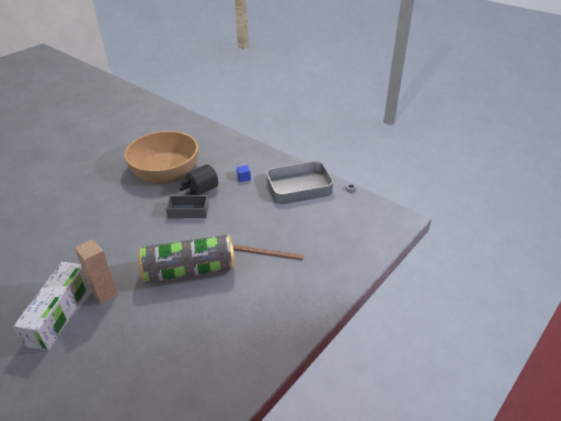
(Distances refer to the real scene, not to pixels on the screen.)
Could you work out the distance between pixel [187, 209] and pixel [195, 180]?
60 mm.

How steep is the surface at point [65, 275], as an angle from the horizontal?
0 deg.

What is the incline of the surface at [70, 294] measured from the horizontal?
89 deg.

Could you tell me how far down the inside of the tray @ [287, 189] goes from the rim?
21 mm.

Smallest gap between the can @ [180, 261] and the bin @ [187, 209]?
89 mm.

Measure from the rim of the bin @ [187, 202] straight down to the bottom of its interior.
19 mm.

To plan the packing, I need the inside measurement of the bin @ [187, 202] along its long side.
62 mm.

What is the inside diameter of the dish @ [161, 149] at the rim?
128 mm.

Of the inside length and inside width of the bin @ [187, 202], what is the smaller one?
32 mm.

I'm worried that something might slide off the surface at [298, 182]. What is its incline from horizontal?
0 deg.

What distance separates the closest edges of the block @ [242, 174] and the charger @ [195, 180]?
42 mm.

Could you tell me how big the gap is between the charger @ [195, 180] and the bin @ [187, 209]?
9 mm.

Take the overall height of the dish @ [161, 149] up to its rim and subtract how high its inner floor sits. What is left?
38 mm.

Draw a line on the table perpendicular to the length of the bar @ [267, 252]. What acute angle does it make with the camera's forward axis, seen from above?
12 deg.

